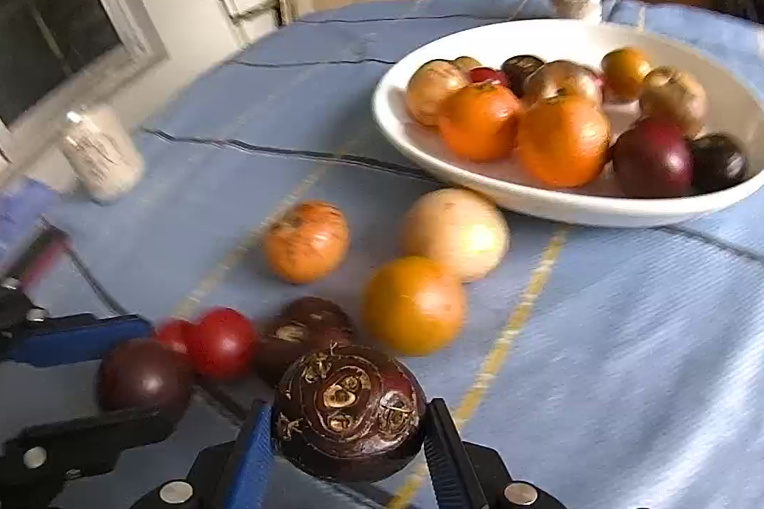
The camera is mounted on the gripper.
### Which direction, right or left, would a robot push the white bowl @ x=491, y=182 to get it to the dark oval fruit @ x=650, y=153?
Right

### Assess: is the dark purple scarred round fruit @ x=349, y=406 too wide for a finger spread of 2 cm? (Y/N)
Y

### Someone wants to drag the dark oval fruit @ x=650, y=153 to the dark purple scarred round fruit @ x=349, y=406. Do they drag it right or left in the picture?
Left

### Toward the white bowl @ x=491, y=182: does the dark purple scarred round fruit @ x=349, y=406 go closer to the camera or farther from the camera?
Farther

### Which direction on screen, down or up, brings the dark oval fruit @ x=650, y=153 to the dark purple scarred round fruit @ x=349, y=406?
Down

